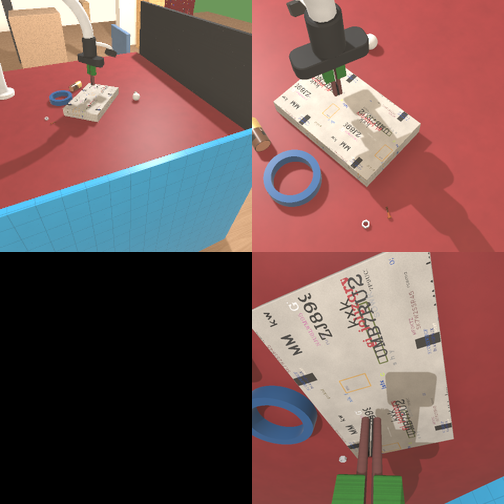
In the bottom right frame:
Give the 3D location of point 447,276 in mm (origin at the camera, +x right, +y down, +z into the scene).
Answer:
(65, -95, 160)

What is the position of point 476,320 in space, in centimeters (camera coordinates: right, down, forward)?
(10.6, -6.2, 18.6)

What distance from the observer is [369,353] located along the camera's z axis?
0.17 metres

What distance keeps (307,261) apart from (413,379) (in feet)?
0.49

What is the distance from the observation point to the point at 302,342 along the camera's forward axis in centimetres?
15.6

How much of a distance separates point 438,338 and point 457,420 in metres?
0.18

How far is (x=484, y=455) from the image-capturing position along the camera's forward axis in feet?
1.17

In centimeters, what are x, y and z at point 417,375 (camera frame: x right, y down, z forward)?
(4.2, -0.3, 18.2)

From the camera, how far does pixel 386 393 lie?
0.646 ft

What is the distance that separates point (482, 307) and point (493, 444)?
277 millimetres

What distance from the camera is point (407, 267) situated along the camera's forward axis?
0.12 metres

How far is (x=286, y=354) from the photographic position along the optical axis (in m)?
0.16

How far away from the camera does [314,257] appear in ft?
0.48

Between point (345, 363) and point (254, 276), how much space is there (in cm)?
11.4

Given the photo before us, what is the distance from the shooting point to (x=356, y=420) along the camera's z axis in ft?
0.73

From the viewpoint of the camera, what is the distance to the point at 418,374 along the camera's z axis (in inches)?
7.15

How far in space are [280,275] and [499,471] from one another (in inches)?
21.30

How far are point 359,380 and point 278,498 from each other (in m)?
0.50
